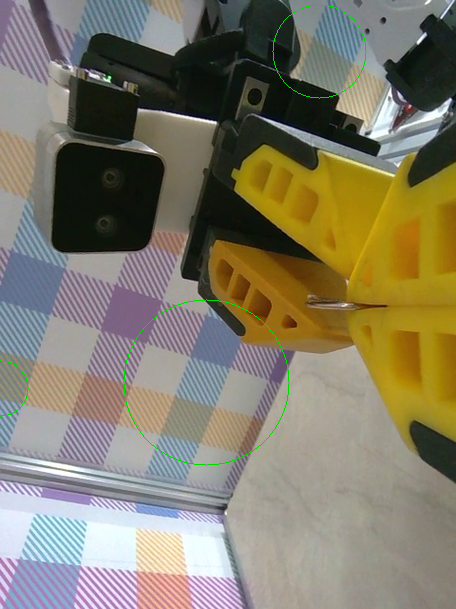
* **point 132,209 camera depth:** 14.9 cm
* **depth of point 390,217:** 6.9 cm
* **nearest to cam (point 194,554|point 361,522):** point 361,522
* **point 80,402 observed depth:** 70.4 cm
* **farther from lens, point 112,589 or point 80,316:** point 80,316
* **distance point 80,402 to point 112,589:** 30.5 cm
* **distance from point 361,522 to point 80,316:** 53.9 cm
